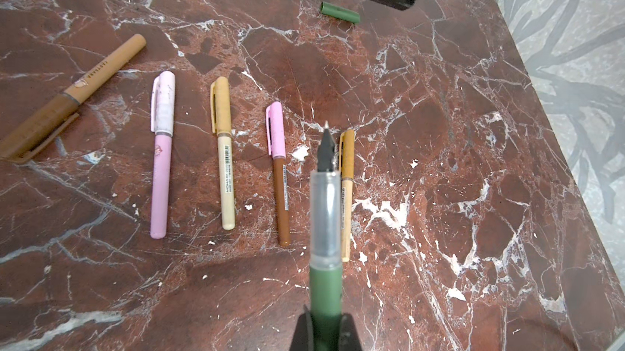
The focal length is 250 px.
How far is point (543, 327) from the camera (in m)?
0.345
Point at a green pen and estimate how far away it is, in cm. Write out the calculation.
Position in the image: (325, 243)
Edges: (309, 267), (342, 267)
Size in pixels = 342 - 309 = 33 px
Real size ≈ 1.1 cm
Distance = focal length * real size / size in pixels = 250 * 1.1 / 33 = 8.3 cm
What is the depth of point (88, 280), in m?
0.178
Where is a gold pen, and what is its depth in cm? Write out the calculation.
Position in the image: (220, 86)
Edges: (218, 77), (227, 229)
Size in pixels = sqrt((227 - 218)^2 + (229 - 77)^2) = 152 px
Real size ≈ 13.9 cm
Distance = focal length * real size / size in pixels = 250 * 13.9 / 152 = 22.9 cm
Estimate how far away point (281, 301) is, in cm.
22.4
